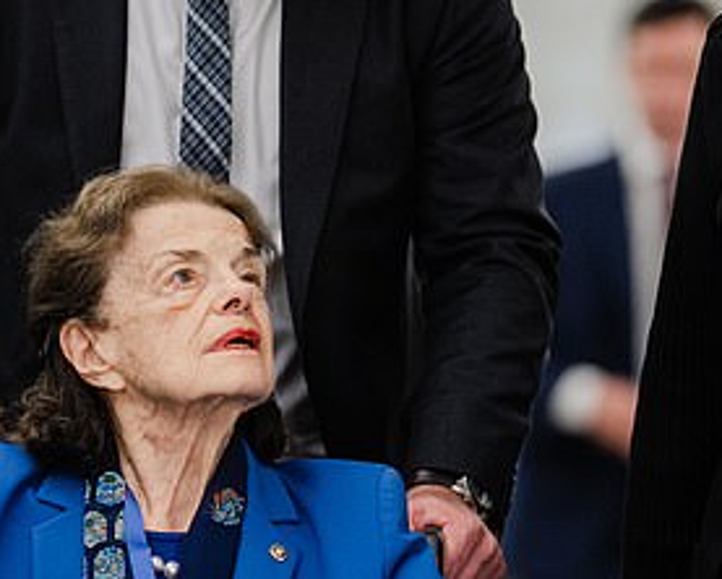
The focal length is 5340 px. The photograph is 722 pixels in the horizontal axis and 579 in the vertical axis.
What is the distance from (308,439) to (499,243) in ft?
1.03

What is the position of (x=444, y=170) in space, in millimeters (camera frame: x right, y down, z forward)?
(96, -136, 6138)

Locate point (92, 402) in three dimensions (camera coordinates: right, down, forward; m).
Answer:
(-0.29, 0.12, 5.68)

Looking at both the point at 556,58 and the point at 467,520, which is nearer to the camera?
the point at 467,520

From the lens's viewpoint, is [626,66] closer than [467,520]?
No

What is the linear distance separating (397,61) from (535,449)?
4.23 m

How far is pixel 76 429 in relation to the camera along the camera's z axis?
5.63 metres

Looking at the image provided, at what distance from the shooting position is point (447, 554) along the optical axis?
5.68m

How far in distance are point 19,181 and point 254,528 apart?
0.73m

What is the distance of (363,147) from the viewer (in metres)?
6.06

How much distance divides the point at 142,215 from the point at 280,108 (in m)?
0.36

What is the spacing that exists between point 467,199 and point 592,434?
13.2ft

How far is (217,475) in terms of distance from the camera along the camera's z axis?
564cm

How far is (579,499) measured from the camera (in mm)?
10180

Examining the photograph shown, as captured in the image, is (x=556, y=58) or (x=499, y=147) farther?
(x=556, y=58)

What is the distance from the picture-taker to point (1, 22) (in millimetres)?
6103

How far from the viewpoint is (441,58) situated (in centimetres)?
616

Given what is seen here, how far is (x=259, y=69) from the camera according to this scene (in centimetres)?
607

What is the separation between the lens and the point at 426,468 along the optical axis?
19.1 ft

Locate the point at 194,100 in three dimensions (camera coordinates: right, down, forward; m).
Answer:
(-0.19, -0.21, 6.03)

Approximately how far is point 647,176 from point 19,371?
4.22 m
